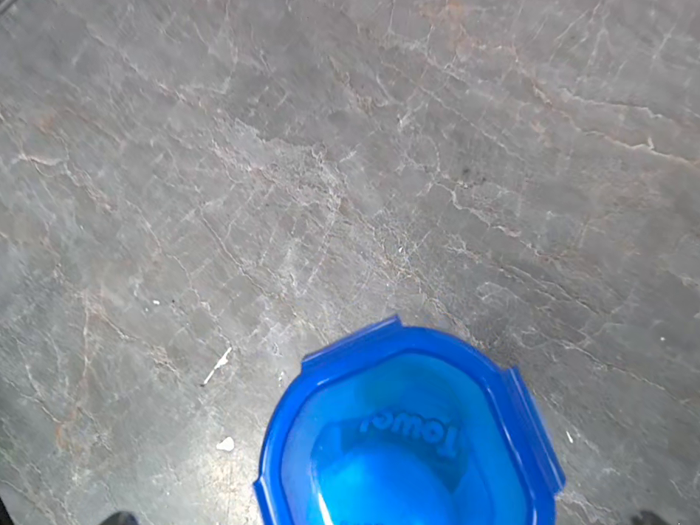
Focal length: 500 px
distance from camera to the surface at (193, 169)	35 cm.
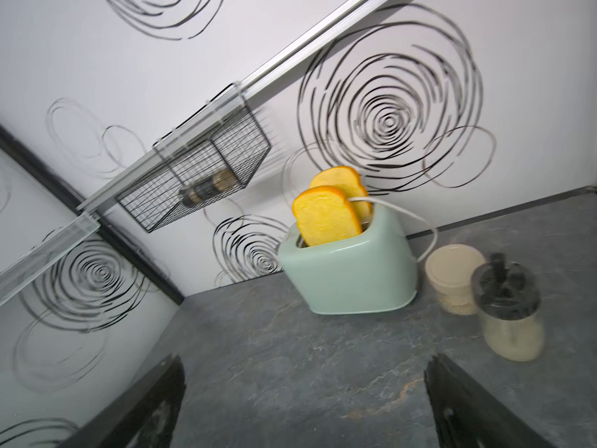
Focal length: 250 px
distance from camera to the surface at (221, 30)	44 cm.
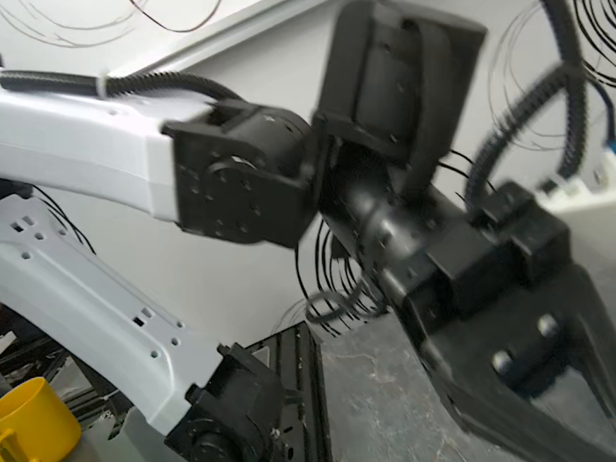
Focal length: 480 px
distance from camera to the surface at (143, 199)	27 cm.
